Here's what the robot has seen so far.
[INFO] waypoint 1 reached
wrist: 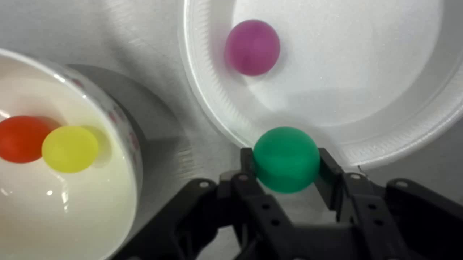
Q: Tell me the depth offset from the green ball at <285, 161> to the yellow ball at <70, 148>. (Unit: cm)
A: 6.5 centimeters
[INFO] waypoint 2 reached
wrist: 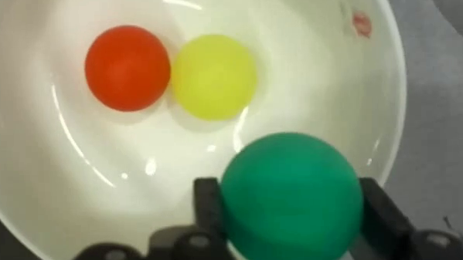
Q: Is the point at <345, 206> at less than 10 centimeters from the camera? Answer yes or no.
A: no
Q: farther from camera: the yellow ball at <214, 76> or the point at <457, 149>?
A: the point at <457, 149>
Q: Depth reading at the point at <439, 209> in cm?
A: 31.9 centimeters
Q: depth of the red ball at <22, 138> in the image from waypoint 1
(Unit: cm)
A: 20.9 centimeters
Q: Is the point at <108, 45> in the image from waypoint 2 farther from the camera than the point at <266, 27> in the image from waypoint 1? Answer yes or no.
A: yes
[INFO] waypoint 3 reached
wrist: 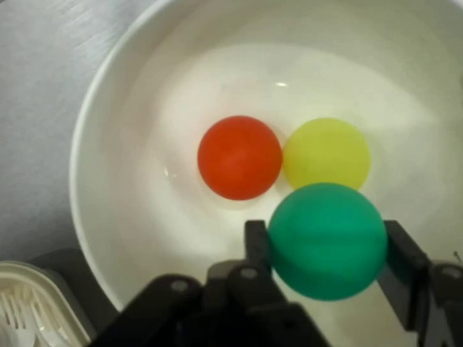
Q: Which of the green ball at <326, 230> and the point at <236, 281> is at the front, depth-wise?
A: the point at <236, 281>
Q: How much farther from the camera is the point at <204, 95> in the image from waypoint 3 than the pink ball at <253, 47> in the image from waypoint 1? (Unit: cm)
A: 4.0 centimeters
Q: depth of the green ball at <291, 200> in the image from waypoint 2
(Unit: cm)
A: 15.3 centimeters
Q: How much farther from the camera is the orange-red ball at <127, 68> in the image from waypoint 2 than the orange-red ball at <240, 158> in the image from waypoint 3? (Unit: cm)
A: 3.9 centimeters
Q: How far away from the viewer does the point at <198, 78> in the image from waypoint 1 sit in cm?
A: 20.5 centimeters
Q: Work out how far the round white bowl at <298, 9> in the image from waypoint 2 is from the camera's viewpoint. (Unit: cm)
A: 26.0 centimeters
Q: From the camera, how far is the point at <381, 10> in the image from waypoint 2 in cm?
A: 21.1 centimeters
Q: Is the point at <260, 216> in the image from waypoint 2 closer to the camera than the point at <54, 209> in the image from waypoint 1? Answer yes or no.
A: yes
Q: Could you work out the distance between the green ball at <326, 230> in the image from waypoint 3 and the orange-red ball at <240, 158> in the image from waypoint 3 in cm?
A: 7.1 centimeters
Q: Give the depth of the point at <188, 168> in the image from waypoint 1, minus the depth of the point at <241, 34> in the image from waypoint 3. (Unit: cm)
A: 4.9 centimeters
